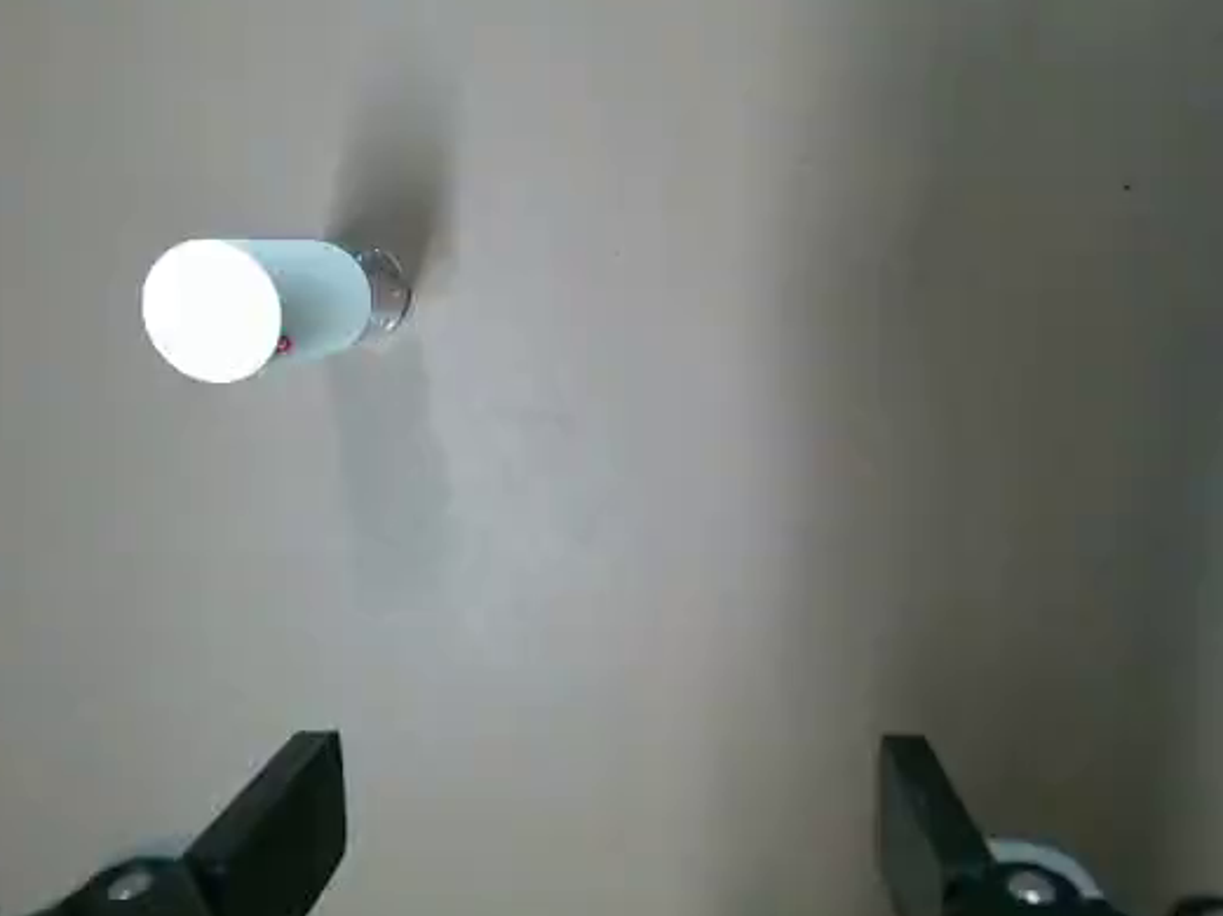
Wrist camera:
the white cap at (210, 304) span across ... 6.0cm
